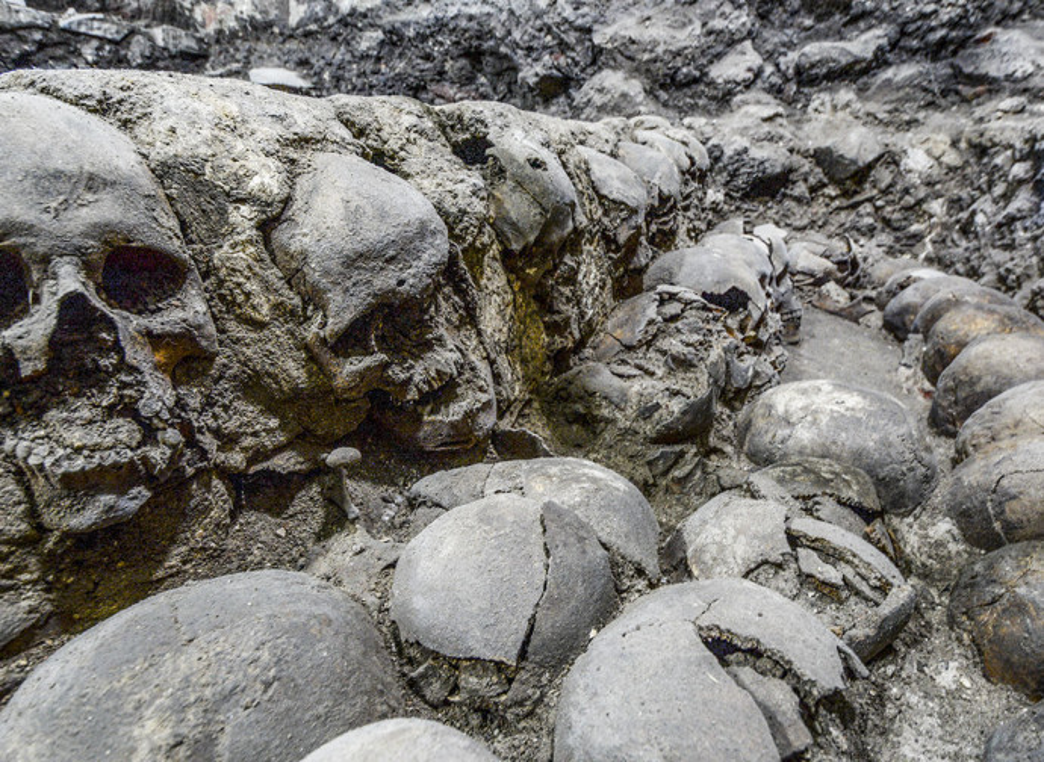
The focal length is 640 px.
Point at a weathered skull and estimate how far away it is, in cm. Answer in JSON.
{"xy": [383, 300], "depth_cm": 36.0}
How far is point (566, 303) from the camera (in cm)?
53.9
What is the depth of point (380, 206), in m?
0.355
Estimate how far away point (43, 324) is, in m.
0.270
